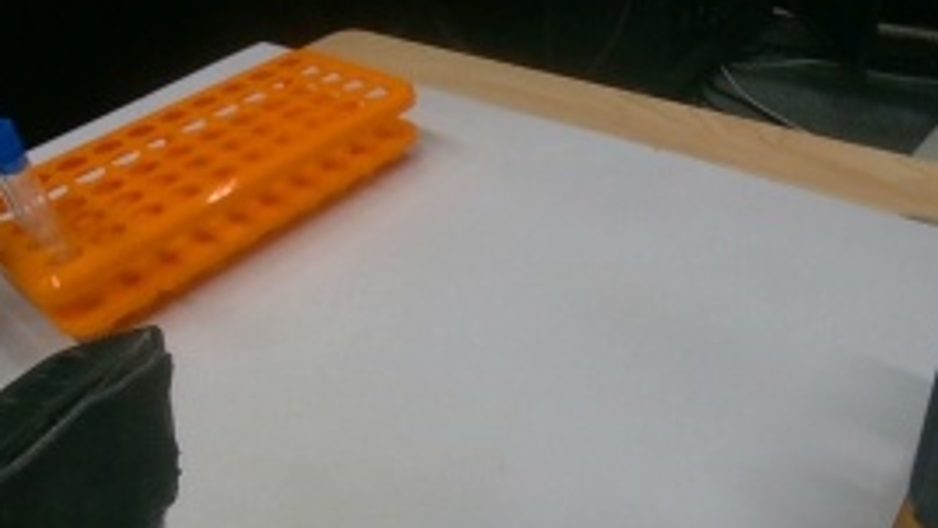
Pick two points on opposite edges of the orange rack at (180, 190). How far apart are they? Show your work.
Physical size ~ 24.0 cm
Opposite edges: (13, 279), (404, 84)
Size in the image = sqrt((404 - 13)**2 + (279 - 84)**2) = 437 px
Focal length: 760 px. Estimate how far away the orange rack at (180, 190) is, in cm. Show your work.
Distance = focal length * physical size / size in the image = 760 * 24.0 / 437 = 41.7 cm
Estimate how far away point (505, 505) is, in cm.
28.2
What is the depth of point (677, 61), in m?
1.759
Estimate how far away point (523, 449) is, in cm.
30.1
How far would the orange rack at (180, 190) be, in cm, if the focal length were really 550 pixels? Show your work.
Distance = focal length * physical size / size in the image = 550 * 24.0 / 437 = 30.2 cm
